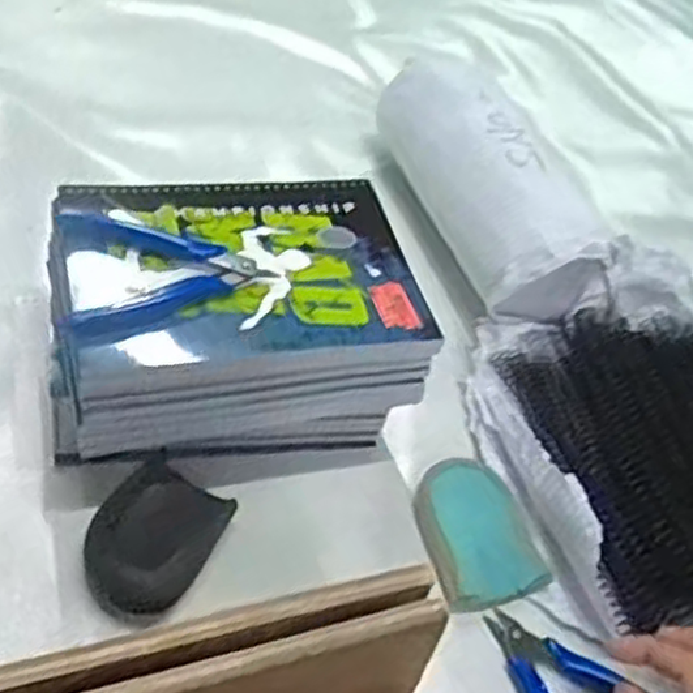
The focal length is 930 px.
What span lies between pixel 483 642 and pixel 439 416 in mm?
166

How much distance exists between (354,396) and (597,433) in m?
0.168

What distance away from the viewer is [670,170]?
0.872m

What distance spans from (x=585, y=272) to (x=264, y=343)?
10.69 inches

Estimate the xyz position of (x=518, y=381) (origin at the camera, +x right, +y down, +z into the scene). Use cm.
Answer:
(11.6, 2.4, 63.2)

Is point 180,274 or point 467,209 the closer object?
point 180,274

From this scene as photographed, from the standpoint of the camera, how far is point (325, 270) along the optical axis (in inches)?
21.06

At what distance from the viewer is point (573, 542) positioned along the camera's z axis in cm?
53.8

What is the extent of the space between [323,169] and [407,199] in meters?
0.088

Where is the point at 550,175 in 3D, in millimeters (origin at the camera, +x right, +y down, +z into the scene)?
(147, -123, 682)

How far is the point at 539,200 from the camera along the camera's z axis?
0.661 m

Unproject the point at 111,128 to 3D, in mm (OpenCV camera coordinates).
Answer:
(-198, -184, 782)

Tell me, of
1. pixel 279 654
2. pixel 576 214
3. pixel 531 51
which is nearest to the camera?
pixel 279 654

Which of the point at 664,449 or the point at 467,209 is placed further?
the point at 467,209

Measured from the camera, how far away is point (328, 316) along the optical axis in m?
0.515

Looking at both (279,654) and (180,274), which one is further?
(180,274)

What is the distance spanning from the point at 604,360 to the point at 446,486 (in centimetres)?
16.2

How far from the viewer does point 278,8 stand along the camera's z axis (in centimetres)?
109.9

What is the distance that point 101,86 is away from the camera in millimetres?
802

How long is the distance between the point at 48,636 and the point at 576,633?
0.934 ft

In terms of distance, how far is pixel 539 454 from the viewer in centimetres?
56.7

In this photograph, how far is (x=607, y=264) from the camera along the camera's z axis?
659 mm

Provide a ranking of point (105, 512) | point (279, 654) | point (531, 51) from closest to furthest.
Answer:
point (279, 654) → point (105, 512) → point (531, 51)
